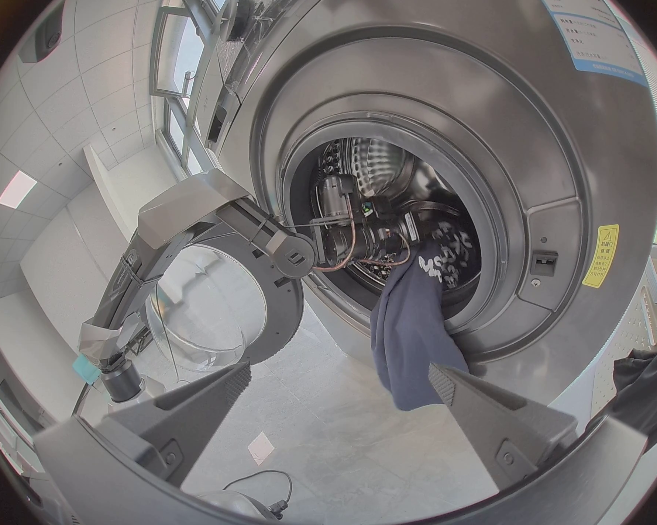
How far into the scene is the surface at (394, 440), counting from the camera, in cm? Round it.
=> 36 centimetres
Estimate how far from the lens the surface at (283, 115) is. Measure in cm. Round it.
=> 19 centimetres
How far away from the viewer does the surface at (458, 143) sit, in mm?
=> 106 millimetres
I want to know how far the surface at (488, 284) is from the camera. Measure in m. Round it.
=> 0.15 metres
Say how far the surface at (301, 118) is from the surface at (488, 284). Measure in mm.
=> 256 millimetres
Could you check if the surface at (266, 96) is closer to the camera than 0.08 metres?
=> no
